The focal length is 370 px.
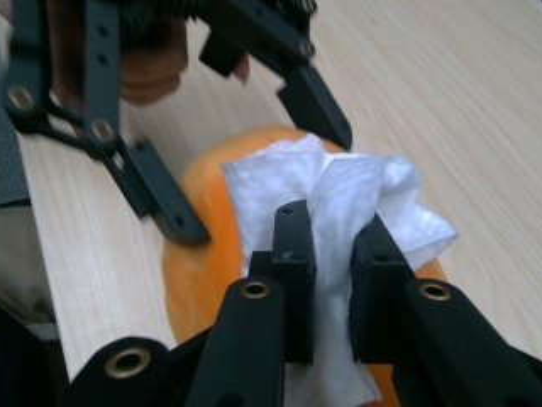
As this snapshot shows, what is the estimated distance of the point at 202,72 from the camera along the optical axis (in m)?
0.317

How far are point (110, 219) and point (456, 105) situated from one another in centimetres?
30.5

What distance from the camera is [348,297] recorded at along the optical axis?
83 millimetres

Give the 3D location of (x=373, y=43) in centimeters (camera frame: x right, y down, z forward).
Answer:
(10.4, -16.2, 36.7)

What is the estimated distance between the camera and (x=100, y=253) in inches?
8.85

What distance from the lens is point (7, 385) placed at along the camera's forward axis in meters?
0.217

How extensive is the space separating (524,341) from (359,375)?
204 millimetres

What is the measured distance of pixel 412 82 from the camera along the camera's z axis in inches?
13.49

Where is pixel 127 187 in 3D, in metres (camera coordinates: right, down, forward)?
(-0.048, -0.005, 0.125)

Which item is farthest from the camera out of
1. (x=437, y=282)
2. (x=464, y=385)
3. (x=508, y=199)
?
(x=508, y=199)

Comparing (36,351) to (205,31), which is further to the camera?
(205,31)

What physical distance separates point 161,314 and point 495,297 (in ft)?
0.695

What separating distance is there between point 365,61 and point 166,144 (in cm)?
20.5

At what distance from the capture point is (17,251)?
29.3 cm

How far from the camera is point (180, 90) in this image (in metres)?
0.303

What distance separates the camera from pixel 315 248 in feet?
0.278

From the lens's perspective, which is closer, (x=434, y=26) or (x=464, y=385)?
(x=464, y=385)
